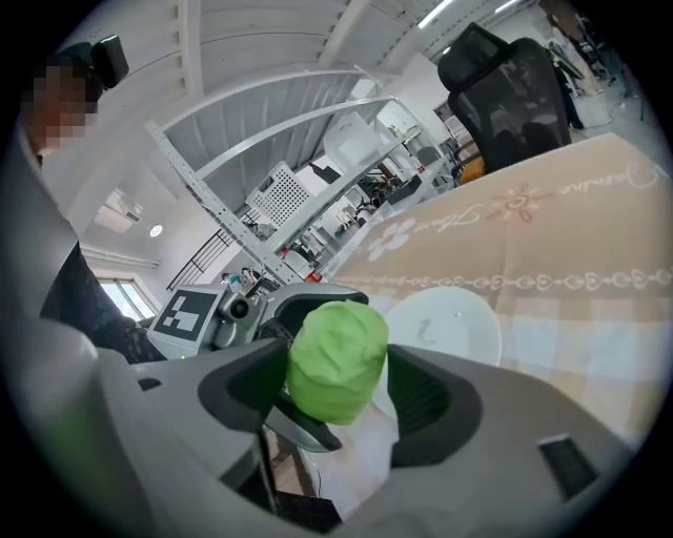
<question>Point to a plate.</question>
<answer>(447, 323)</answer>
<question>The cabbage at (338, 359) to the point at (274, 216), how far?</question>
<answer>27.9 inches</answer>
